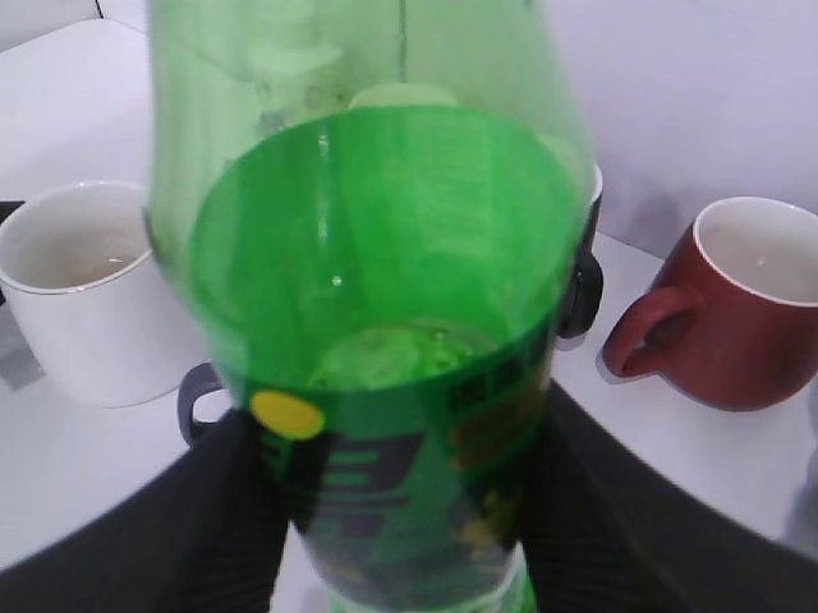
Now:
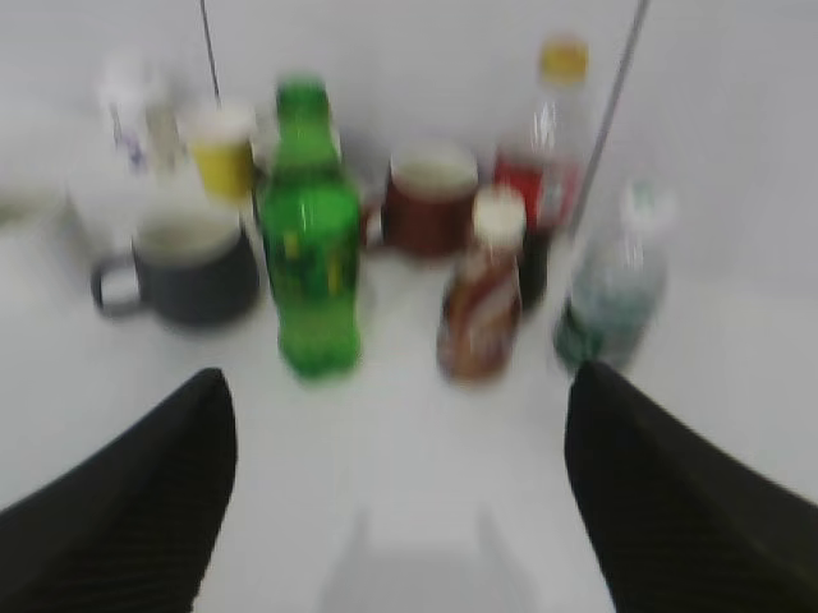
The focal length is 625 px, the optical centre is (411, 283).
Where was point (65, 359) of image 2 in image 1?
out of view
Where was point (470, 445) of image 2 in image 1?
out of view
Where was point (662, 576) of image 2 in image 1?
on the gripper
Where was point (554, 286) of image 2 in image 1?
out of view
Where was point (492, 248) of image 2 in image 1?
out of view
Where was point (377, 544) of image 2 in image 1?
out of view
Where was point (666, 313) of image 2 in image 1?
out of view
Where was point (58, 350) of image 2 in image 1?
out of view
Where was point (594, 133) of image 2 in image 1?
out of view
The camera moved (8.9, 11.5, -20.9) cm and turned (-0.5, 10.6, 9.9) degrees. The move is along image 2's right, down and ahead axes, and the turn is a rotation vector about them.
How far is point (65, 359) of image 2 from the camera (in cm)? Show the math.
Same point in image 1: out of view, so can't triangulate
Depth by eye: about 35.8 cm
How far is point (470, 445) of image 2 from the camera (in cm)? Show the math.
Same point in image 1: out of view, so can't triangulate
Depth by eye: about 32.7 cm
